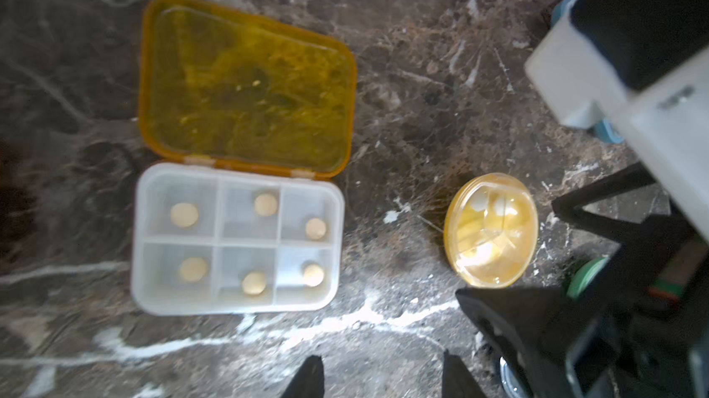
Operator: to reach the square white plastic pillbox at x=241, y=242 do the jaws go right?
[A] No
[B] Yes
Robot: A
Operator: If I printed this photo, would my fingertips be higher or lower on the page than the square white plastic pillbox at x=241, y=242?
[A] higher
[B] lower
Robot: B
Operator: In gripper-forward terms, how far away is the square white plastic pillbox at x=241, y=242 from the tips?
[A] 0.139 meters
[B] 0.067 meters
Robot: B
